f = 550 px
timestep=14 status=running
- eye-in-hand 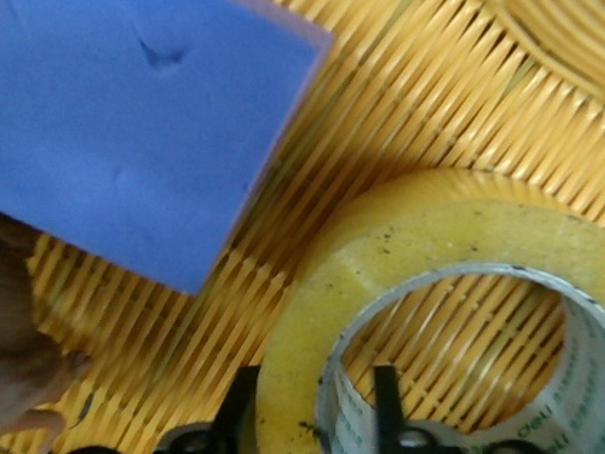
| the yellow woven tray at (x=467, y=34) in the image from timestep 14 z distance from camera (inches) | 6 |
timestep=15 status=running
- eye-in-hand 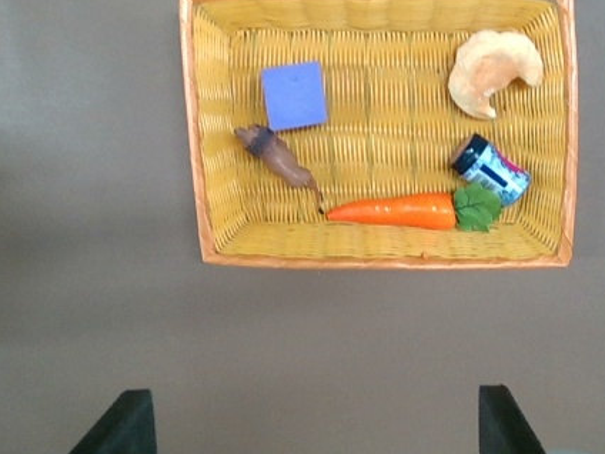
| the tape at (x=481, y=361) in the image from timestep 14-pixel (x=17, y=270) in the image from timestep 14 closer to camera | pixel (x=17, y=270) in the image from timestep 14 |
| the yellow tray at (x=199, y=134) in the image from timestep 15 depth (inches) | 23 |
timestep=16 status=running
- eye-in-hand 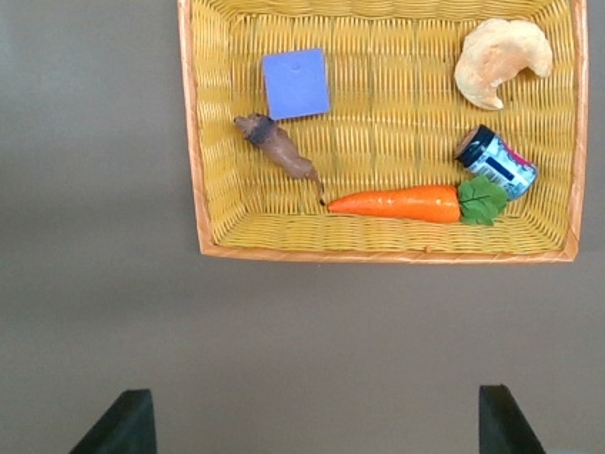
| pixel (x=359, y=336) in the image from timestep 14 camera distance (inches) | 7 |
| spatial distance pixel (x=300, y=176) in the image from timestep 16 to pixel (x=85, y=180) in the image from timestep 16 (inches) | 10 |
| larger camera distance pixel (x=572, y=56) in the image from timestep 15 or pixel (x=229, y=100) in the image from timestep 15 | pixel (x=229, y=100) in the image from timestep 15 |
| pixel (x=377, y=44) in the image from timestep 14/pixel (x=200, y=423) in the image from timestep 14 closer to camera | pixel (x=200, y=423) in the image from timestep 14 |
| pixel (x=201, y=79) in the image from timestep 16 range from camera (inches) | 22 |
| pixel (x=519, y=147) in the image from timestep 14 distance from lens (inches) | 6 |
